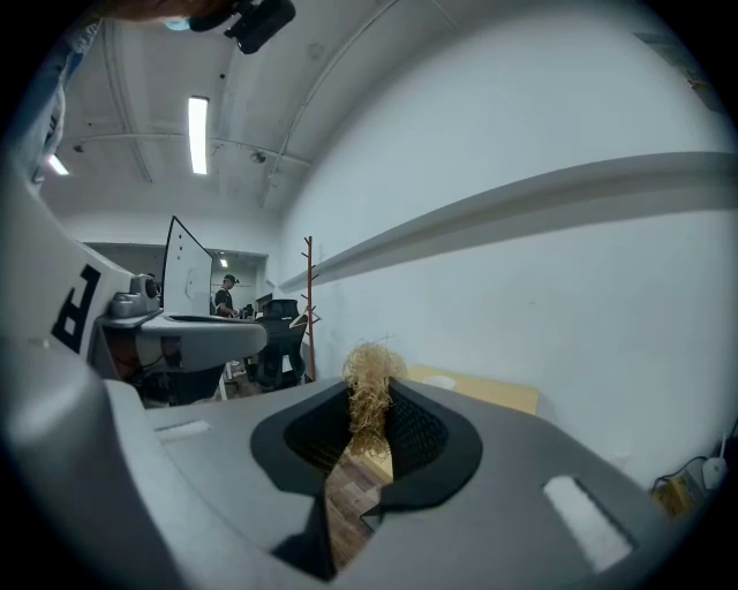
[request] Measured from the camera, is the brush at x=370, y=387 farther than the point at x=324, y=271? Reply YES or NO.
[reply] NO.
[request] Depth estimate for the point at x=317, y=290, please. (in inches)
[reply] 75.2
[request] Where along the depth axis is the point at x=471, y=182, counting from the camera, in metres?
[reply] 0.551
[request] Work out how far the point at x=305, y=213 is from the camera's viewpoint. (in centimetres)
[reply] 197.6
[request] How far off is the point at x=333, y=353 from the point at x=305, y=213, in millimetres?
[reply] 1668
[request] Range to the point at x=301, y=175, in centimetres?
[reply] 232.3
